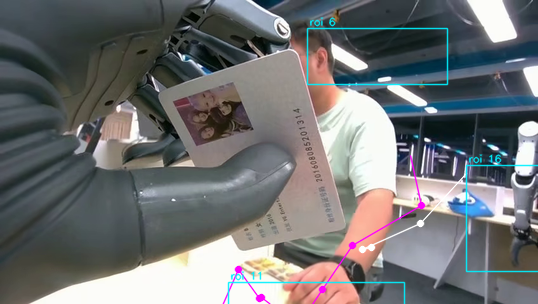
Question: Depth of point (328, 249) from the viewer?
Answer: 84.4 cm

